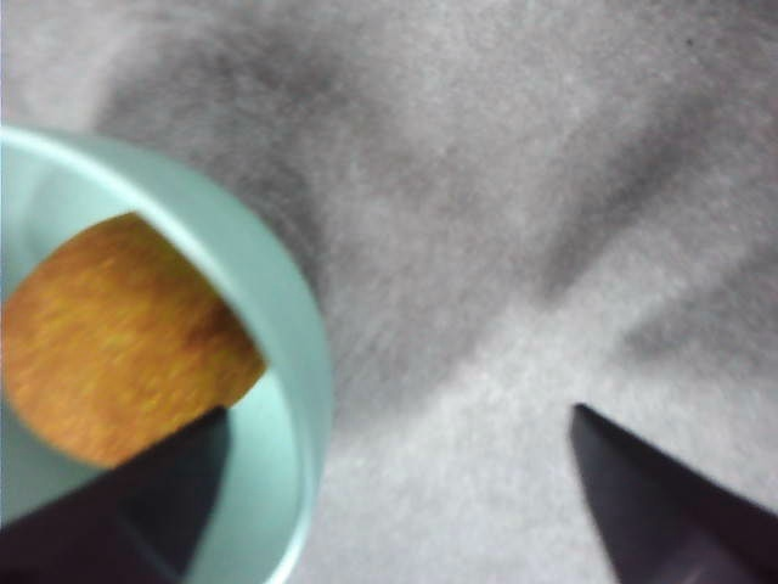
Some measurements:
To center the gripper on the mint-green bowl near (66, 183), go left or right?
left
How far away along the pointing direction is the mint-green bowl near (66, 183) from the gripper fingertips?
4 centimetres
